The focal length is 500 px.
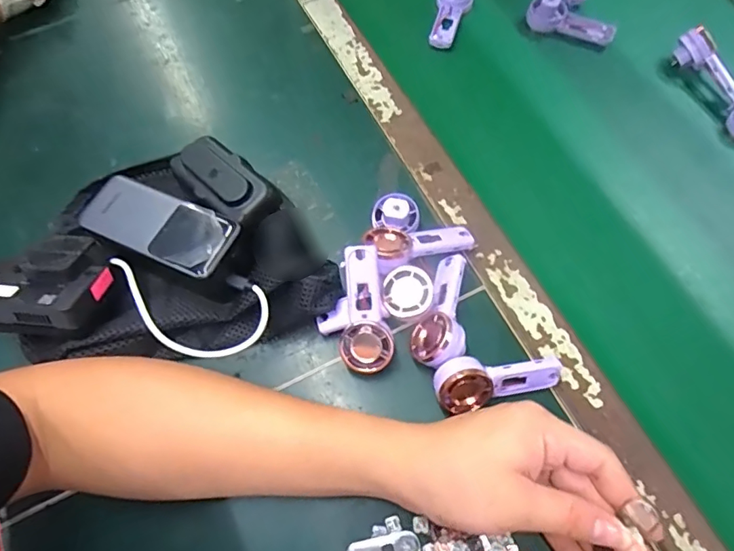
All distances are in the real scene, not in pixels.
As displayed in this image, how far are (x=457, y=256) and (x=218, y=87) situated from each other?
303mm

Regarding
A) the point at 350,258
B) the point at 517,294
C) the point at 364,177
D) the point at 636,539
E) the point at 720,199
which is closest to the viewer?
the point at 636,539

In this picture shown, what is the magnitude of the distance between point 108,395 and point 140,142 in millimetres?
269

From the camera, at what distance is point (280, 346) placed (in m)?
0.404

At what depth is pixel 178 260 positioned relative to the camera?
36.2cm

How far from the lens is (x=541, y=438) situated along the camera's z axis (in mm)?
296

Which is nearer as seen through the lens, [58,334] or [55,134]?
[58,334]

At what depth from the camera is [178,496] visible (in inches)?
12.95

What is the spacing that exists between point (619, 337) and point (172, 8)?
0.630 m

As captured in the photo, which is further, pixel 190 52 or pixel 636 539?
pixel 190 52

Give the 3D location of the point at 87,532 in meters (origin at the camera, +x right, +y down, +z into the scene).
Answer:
(-0.197, 0.181, 0.353)

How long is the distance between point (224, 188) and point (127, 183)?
0.078 metres

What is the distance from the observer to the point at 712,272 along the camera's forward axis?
53.5cm

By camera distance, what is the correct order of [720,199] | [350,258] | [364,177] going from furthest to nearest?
[720,199] → [364,177] → [350,258]

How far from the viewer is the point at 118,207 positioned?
391mm

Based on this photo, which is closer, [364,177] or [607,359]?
[364,177]

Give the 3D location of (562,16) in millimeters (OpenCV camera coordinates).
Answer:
(210, -278, 537)

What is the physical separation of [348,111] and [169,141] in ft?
0.568

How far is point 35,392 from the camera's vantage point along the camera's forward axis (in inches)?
11.88

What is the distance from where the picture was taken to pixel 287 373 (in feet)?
1.293

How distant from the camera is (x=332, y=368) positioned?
394 mm

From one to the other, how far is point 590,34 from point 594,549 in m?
0.496

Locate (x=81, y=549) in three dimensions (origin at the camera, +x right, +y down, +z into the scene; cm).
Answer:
(-20.0, 19.1, 34.9)
